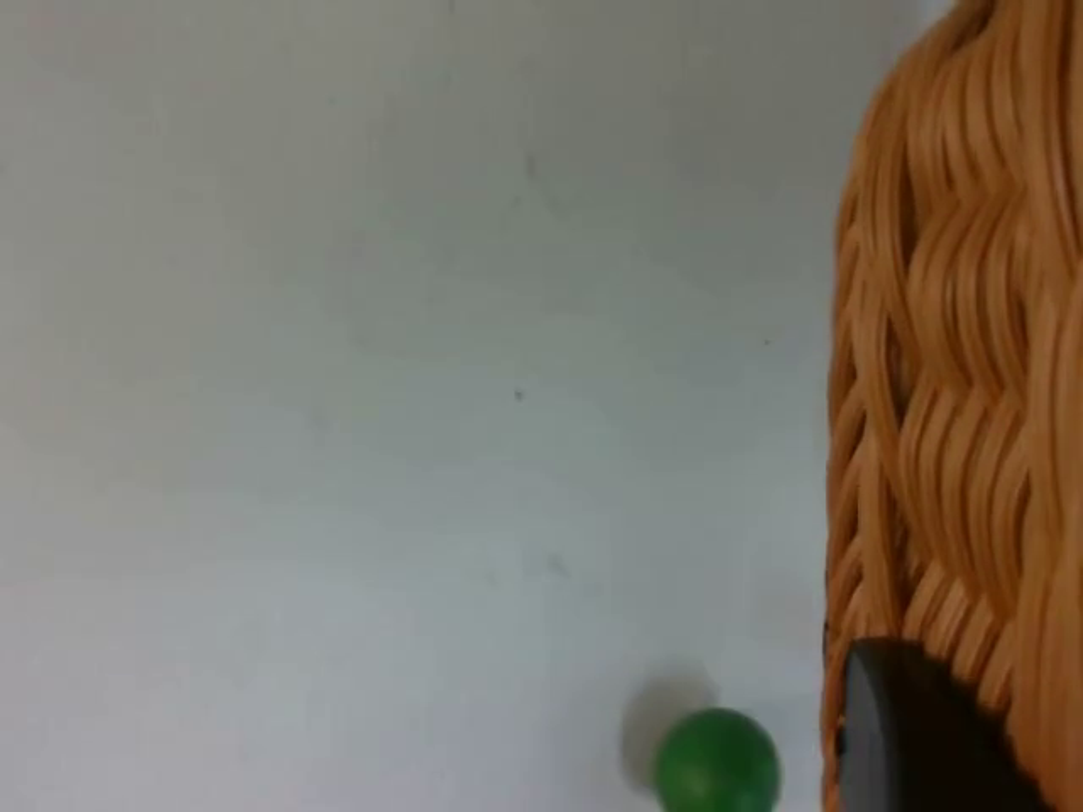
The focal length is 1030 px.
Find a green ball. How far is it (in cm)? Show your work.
Position in the image: (720, 763)
Edge pixels: (655, 759), (779, 759)
Span in the image = 779 - 655 = 124 px
Real span: about 4.3 cm
Distance = focal length * real span / span in the image = 1030 * 4.3 / 124 = 35.7 cm
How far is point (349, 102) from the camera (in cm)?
29.2
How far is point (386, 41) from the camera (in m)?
0.295
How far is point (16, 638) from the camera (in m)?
0.265
